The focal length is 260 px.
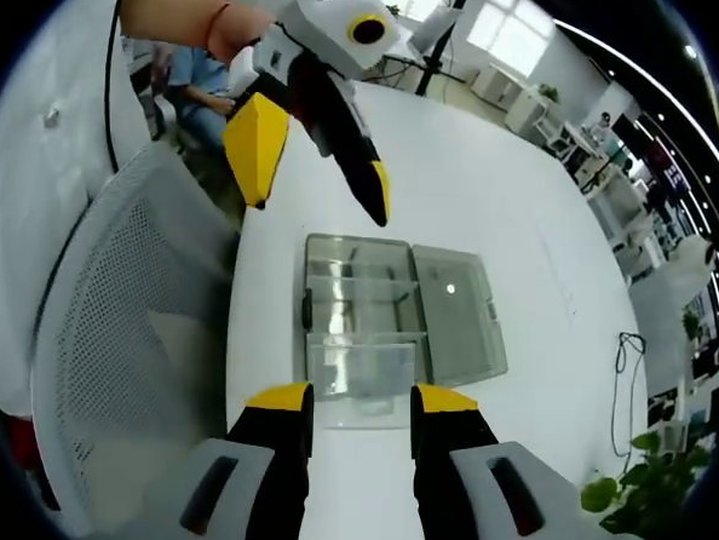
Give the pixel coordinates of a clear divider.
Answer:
(362, 375)

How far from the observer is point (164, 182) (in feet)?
0.553

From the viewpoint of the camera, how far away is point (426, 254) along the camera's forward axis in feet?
0.985

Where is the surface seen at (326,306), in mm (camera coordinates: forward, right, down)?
(271, -36, 39)

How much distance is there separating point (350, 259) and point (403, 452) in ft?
0.736

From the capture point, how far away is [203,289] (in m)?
0.238

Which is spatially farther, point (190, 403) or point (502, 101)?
point (502, 101)

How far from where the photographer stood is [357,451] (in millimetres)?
207

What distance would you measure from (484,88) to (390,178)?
455.8cm

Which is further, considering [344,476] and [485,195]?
[485,195]

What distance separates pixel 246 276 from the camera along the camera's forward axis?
265mm

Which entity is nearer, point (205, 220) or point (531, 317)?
point (205, 220)

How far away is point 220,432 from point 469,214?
476 millimetres

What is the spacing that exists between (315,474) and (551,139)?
12.140 feet

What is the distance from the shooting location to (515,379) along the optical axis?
0.283m

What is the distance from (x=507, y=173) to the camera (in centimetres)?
55.3

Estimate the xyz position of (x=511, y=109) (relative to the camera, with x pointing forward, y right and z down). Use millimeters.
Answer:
(2728, 2218, -2368)

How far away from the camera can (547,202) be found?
1.828 feet
